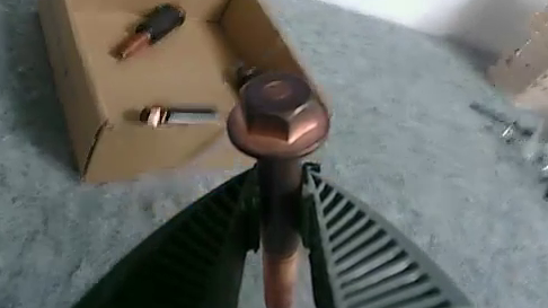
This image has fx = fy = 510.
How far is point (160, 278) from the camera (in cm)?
8.7
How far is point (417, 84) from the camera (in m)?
0.53
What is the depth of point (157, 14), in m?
0.38
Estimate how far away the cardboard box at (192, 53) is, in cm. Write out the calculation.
Real span ~ 15.4 cm
Endpoints: (53, 67), (287, 45)
Span in pixels = sqrt((287 - 53)**2 + (67 - 45)**2) = 235 px
Depth = focal length * real span / span in pixels = 510 * 15.4 / 235 = 33.4 cm
